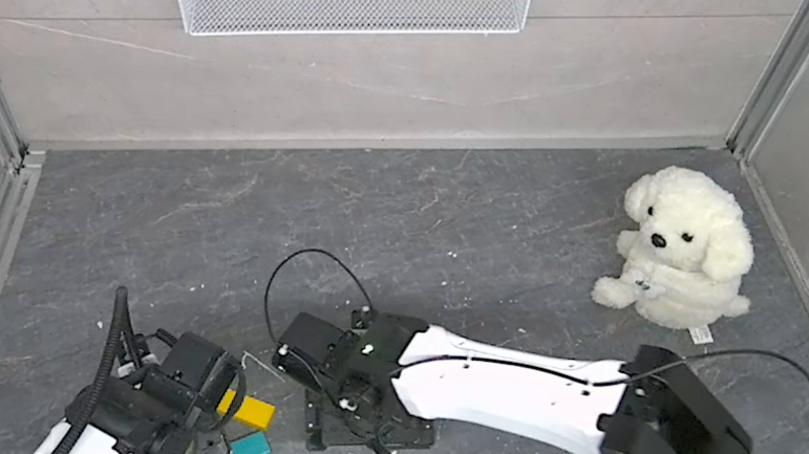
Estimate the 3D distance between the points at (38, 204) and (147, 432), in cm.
69.1
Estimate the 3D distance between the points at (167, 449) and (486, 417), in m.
0.25
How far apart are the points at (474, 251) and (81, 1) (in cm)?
65.8
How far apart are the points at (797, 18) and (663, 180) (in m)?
0.38
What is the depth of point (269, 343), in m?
0.72
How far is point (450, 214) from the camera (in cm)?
114.7
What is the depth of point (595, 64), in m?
1.15
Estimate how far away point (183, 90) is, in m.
1.18
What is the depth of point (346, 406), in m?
0.64
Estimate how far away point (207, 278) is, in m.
1.07
